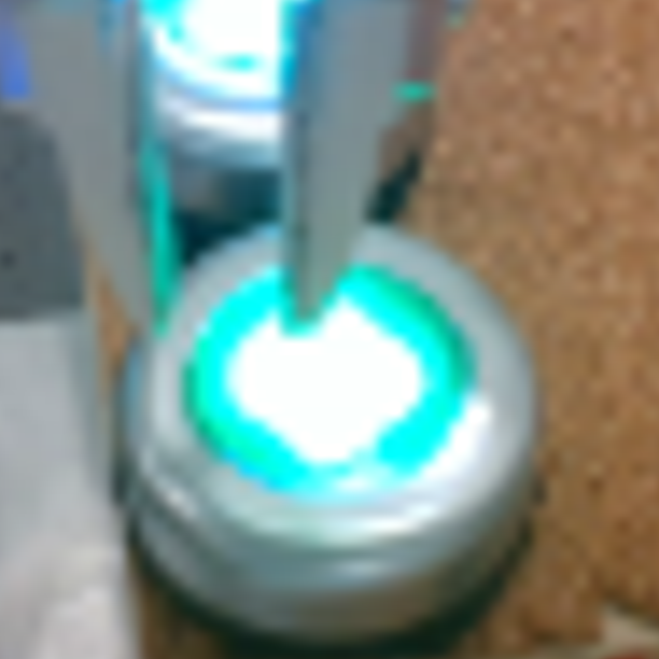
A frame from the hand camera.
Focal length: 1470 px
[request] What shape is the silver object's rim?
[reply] The rim is round.
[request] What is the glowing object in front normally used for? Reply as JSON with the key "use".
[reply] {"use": "giving off light"}
[request] What's the camera's distance to the surface at (189, 567) in millimeters? Digits only.
[reply] 229
[request] What's the depth of the green led light at (329, 371) in this frame in millimeters? Digits only.
[reply] 231
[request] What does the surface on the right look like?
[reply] It is a brown, speckled surface that looks like cork.
